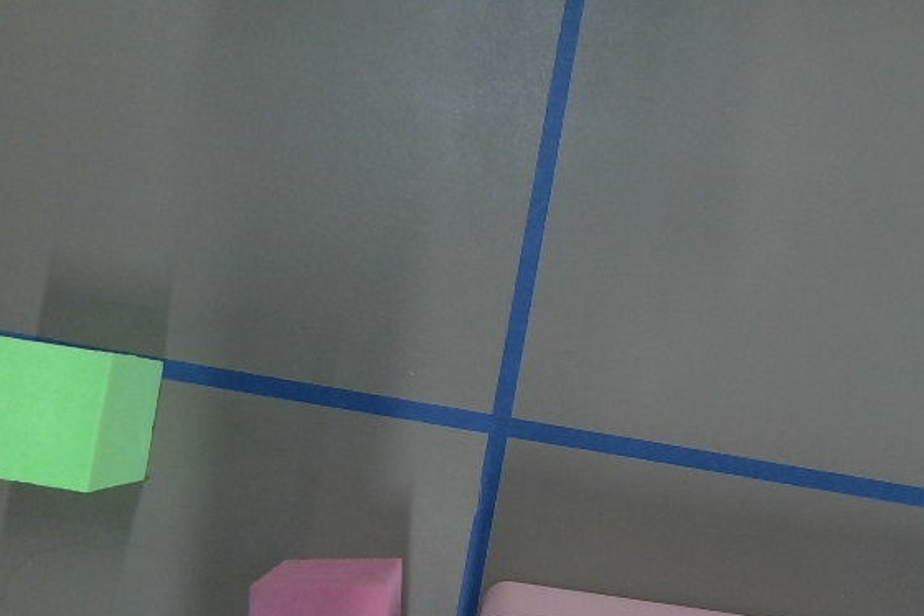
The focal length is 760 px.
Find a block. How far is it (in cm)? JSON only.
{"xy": [70, 413], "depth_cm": 32.6}
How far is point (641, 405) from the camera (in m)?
0.402
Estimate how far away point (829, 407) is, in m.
0.408
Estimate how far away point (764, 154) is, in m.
0.410
